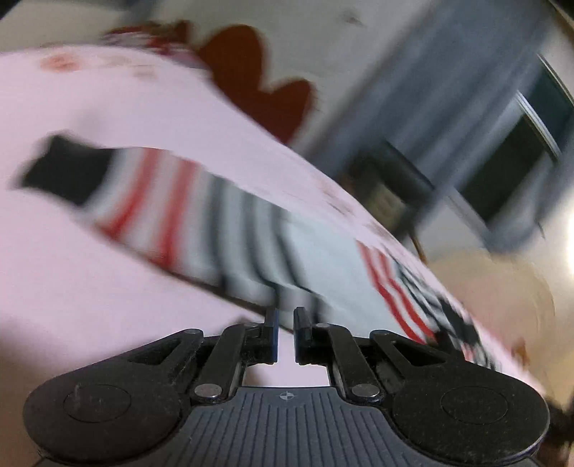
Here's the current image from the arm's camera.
What distance separates the point at (503, 133) from the camera? (Unit: cm) Number only.
=> 126
What distance separates the point at (357, 148) from the camera? (Unit: cm) Number only.
=> 147
What distance separates the point at (322, 23) from the camera? (Unit: cm) Number only.
=> 125
What distance separates the point at (222, 86) from the camera? (Unit: cm) Number only.
=> 150
What distance separates the point at (484, 239) from the camera? (Unit: cm) Number only.
=> 159
What distance separates the point at (503, 157) from the camera? (Unit: cm) Number only.
=> 134
Tell me the distance from the viewpoint to the point at (424, 99). (Unit: cm) Number only.
=> 123
